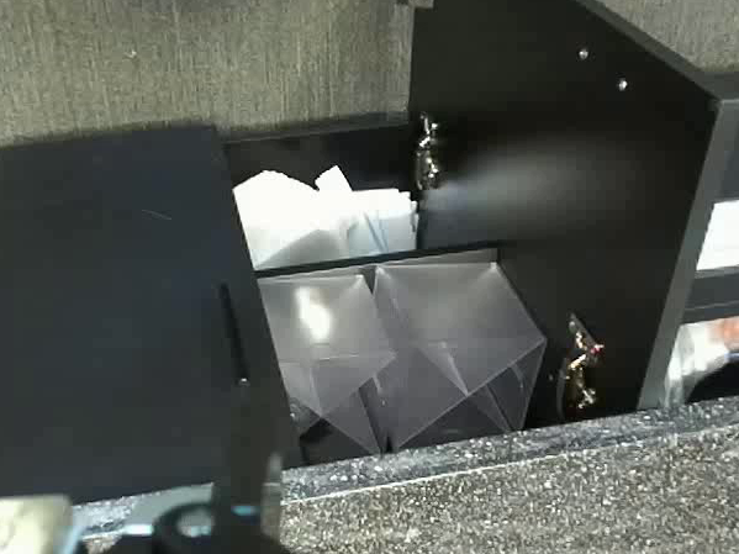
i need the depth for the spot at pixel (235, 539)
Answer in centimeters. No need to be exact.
10
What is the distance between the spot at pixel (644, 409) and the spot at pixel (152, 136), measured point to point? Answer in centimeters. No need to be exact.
83
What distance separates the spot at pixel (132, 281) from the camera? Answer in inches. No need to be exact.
39
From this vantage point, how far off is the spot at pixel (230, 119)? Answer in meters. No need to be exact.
1.43
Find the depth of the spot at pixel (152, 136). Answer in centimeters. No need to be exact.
132
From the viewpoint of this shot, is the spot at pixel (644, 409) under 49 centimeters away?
No.
